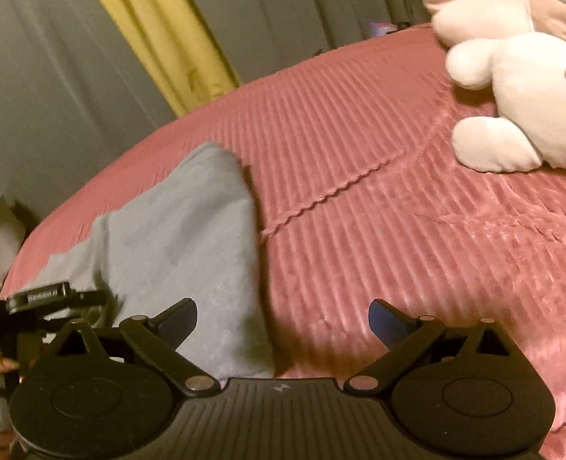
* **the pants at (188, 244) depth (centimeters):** 27.8
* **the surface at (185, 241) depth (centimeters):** 28.2
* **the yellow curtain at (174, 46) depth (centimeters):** 83.4
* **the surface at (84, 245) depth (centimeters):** 36.4
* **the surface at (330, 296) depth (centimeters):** 22.7
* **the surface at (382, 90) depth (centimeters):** 34.1
